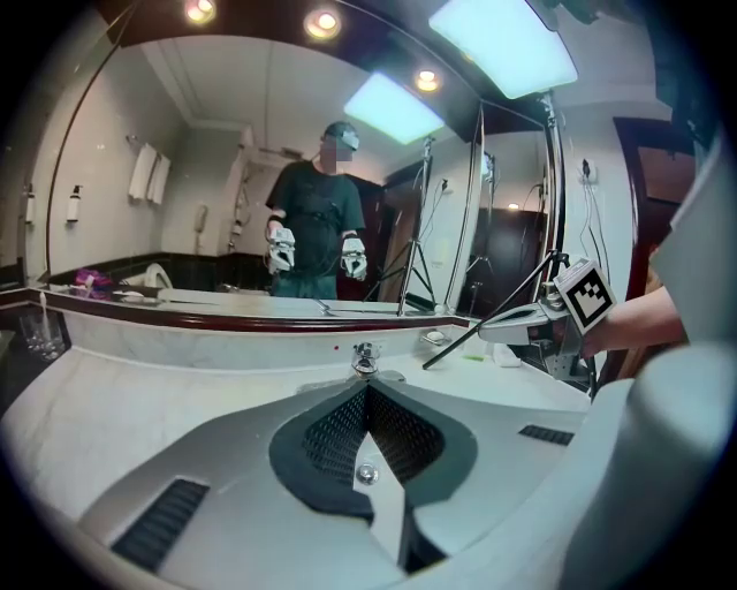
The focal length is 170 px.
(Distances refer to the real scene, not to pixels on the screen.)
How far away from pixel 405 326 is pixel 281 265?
1.620 feet

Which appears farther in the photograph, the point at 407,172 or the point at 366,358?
the point at 407,172

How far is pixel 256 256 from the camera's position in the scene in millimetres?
1770

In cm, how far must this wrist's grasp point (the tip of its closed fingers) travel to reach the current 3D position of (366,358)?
23.6

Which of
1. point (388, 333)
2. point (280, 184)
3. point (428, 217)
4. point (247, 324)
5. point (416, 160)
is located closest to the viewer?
point (247, 324)

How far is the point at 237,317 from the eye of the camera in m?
0.299

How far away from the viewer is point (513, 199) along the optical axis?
683mm

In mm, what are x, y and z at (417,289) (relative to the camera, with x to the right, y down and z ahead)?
(353, -17, 1153)

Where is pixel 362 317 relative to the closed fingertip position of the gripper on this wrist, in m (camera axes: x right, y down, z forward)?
(-0.017, 0.013, 0.338)

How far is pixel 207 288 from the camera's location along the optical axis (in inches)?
52.73

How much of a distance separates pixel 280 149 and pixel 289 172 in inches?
45.24

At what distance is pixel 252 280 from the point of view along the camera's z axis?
5.977 ft

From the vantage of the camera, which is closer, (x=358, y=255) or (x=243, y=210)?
(x=358, y=255)

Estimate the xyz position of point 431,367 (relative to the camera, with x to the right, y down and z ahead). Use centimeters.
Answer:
(20.6, 23.5, 50.1)

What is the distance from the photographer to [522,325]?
17.8cm

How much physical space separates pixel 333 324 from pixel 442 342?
34.4 cm

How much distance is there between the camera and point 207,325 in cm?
26.6

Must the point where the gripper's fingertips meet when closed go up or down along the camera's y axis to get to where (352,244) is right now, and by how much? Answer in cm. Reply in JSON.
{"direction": "up", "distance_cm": 29.1}

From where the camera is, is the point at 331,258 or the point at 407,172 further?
the point at 407,172

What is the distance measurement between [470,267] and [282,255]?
36.68 inches

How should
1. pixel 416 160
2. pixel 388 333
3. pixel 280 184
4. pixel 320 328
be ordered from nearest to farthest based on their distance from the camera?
1. pixel 320 328
2. pixel 388 333
3. pixel 280 184
4. pixel 416 160

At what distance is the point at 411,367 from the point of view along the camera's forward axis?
0.487 m

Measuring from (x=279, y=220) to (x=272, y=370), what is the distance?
26.63 inches

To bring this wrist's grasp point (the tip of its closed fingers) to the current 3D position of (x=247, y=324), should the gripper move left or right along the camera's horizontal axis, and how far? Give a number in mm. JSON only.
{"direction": "left", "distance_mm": 245}

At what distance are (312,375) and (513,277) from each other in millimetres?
964

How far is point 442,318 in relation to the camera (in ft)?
1.968

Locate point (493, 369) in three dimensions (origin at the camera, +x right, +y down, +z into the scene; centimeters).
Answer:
(47.1, 28.5, 52.4)
